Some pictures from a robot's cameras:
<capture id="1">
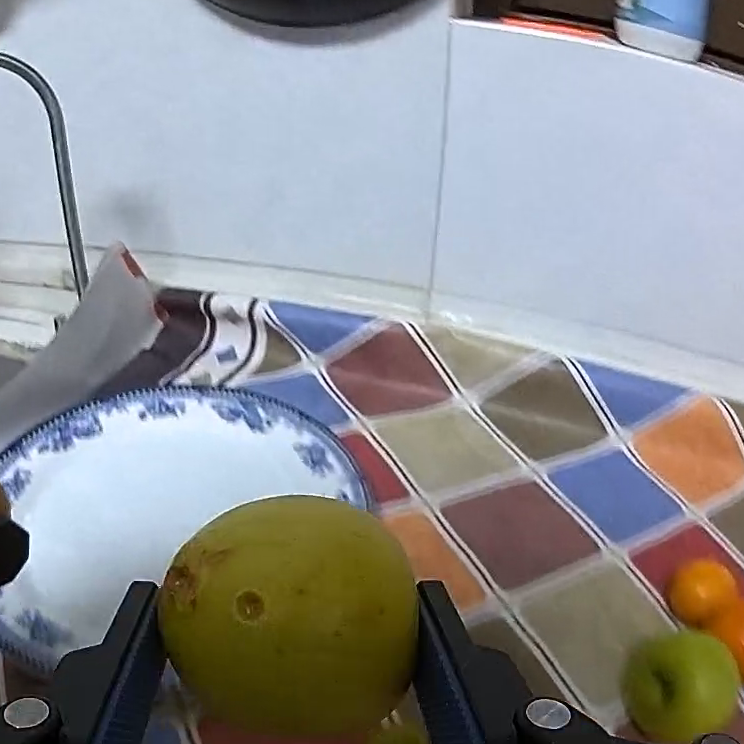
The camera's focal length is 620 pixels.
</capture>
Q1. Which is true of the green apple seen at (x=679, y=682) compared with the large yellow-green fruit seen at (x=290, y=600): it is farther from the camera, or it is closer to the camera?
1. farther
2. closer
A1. 1. farther

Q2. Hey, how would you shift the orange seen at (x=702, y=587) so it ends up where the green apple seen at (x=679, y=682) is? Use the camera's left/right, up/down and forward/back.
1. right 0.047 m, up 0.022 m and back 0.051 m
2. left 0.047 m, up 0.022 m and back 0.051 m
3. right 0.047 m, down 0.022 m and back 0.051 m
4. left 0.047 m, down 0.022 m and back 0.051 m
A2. 4. left 0.047 m, down 0.022 m and back 0.051 m

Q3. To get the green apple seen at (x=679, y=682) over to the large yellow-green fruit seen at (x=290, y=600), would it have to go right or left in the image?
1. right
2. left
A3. 2. left

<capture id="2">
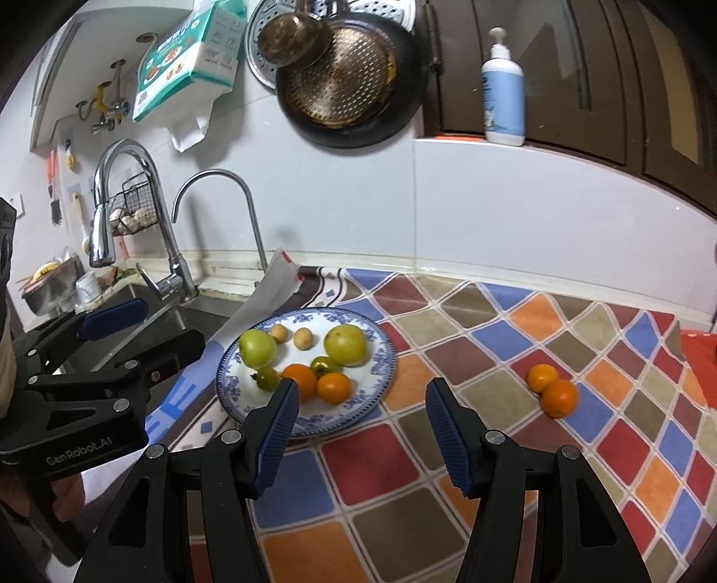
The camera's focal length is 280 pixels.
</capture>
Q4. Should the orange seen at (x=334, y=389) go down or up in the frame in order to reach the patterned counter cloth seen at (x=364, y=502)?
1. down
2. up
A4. 1. down

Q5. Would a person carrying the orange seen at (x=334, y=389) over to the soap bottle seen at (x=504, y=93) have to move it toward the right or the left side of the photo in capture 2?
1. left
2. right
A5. 2. right

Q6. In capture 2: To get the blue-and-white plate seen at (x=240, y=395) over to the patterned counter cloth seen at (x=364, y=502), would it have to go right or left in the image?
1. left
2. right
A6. 2. right

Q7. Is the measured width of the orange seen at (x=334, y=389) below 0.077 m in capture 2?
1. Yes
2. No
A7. 1. Yes

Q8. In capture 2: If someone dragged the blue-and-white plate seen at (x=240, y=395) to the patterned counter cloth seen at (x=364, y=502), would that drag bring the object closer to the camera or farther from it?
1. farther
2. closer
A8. 2. closer

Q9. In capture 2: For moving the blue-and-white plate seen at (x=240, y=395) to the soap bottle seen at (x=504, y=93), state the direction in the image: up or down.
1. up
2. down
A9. 1. up

